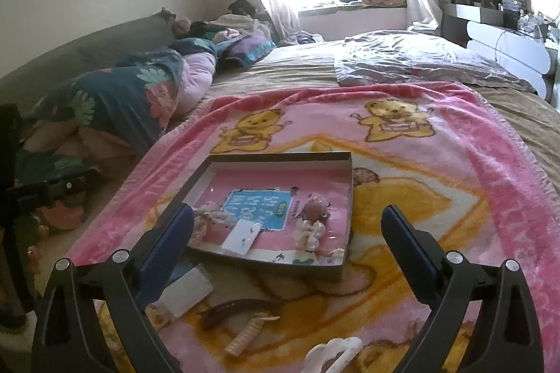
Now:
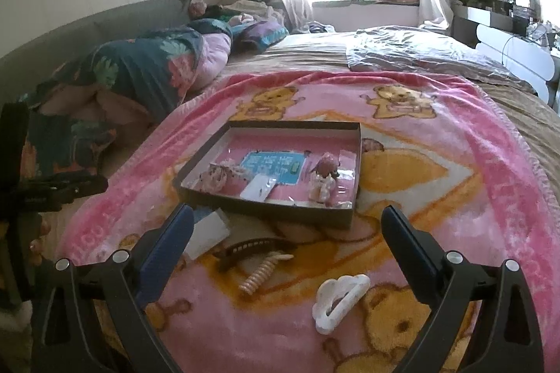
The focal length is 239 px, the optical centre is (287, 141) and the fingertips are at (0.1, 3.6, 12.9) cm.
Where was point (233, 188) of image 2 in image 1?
[215, 237]
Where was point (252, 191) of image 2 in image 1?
[235, 241]
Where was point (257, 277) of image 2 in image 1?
[242, 339]
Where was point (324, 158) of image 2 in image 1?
[311, 201]
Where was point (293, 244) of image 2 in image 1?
[279, 303]
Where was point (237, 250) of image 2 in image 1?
[221, 310]
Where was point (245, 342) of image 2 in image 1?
out of view
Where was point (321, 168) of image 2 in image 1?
[309, 213]
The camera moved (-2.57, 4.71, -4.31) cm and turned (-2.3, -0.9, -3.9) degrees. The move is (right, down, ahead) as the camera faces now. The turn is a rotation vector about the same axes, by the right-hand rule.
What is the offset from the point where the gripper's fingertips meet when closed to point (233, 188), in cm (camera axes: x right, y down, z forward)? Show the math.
Same point in image 1: (215, 237)
Lens distortion: too large to triangulate
Estimated depth: about 37.6 cm
Right of the camera: about -8.7 cm
Down from the camera: about 7.7 cm
From the fingertips = (right, down, depth) - fingertips = (-8.7, 7.7, 37.6) - (0.1, 3.6, 12.9) = (-8.8, 4.1, 24.7) cm
Between the fingers? no
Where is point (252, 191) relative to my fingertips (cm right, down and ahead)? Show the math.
Same point in image 1: (235, 241)
Lens distortion: too large to triangulate
Estimated depth: about 37.0 cm
Right of the camera: about -5.4 cm
Down from the camera: about 8.0 cm
From the fingertips = (right, down, depth) - fingertips = (-5.4, 8.0, 37.0) - (0.1, 3.6, 12.9) = (-5.5, 4.4, 24.1) cm
Between the fingers? no
